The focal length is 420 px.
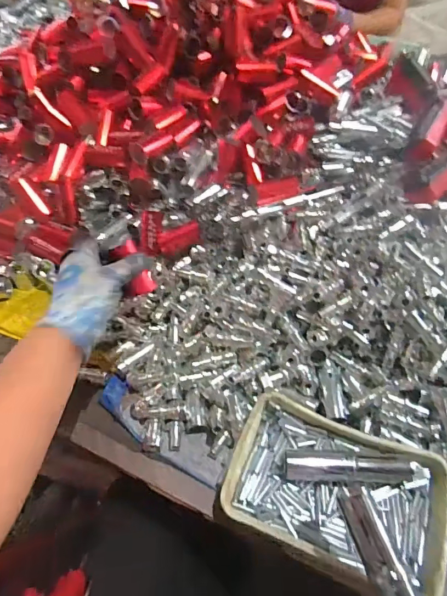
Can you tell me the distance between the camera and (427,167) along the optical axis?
48.6 cm

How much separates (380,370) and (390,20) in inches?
47.27

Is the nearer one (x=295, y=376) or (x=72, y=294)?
(x=72, y=294)

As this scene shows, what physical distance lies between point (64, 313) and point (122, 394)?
0.16 meters

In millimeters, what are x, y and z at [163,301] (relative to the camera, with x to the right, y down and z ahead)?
(-76, 5, 532)

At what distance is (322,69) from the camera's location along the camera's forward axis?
65.8 cm

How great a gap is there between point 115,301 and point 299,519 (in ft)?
0.93

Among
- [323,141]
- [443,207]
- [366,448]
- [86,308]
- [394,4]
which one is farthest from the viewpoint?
[394,4]

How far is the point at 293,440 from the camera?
451 millimetres

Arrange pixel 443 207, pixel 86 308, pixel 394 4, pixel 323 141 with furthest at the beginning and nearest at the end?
pixel 394 4, pixel 323 141, pixel 443 207, pixel 86 308

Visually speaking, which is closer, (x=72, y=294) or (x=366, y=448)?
(x=72, y=294)

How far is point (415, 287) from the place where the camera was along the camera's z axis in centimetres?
46.3

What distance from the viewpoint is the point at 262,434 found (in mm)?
451

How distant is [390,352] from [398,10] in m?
1.20

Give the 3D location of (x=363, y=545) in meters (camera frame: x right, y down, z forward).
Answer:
(0.104, 0.183, 0.307)

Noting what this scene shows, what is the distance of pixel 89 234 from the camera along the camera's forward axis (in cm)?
60.9

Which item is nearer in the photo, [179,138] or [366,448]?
[366,448]

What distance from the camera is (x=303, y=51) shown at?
67.6 cm

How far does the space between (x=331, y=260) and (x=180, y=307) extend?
0.628 feet

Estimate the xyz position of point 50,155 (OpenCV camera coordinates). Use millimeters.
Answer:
(-263, -216, 632)

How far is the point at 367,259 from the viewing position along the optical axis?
1.588 ft

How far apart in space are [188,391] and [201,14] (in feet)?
1.94

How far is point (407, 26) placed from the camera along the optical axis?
2.00 meters
